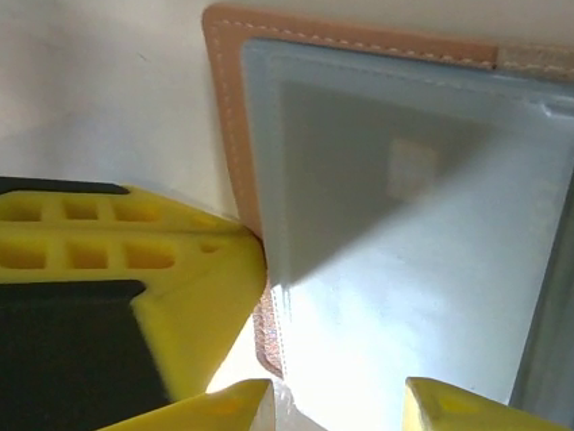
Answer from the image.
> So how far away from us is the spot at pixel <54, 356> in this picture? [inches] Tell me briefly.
Around 3.9 inches.
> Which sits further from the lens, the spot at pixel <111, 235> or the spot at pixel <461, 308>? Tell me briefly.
Probably the spot at pixel <111, 235>.
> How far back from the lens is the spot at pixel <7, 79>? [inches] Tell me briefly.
The spot at pixel <7, 79> sits about 7.3 inches away.
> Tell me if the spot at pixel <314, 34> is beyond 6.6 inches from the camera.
Nope.
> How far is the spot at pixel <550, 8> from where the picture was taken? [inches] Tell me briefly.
Close to 2.7 inches.
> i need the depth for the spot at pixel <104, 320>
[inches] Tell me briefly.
Estimated at 3.9 inches.
